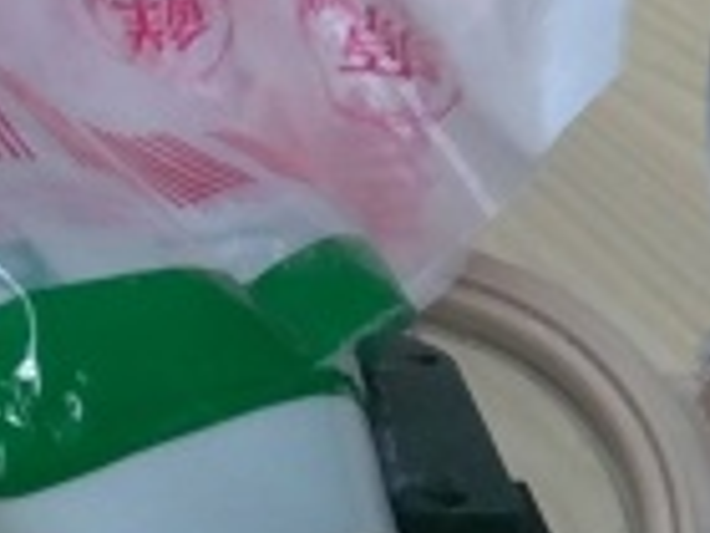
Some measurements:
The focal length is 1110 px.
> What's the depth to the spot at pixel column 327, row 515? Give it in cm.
Somewhere near 7.7 cm.
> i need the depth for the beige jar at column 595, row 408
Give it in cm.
14.3 cm from the camera.
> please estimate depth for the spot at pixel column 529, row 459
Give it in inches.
The depth is 5.8 in.
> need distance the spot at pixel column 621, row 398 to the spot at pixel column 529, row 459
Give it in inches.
Best guess: 0.6 in.
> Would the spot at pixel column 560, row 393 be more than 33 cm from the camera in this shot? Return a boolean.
false
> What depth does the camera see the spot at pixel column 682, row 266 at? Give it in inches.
I'd estimate 10.8 in.
